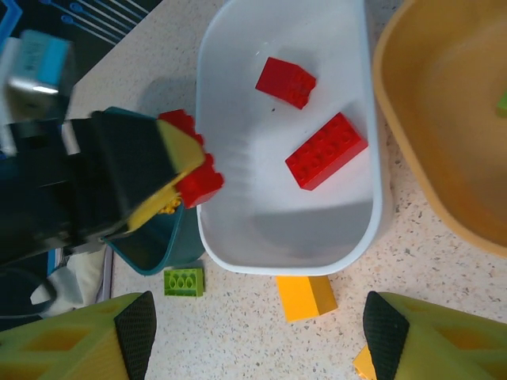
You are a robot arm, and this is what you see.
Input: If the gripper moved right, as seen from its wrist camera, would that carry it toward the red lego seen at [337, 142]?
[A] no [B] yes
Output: [B]
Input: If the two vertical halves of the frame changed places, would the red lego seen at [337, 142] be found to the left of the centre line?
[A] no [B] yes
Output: [B]
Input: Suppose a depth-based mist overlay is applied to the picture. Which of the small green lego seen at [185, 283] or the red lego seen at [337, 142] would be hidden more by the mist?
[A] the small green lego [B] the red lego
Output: [A]
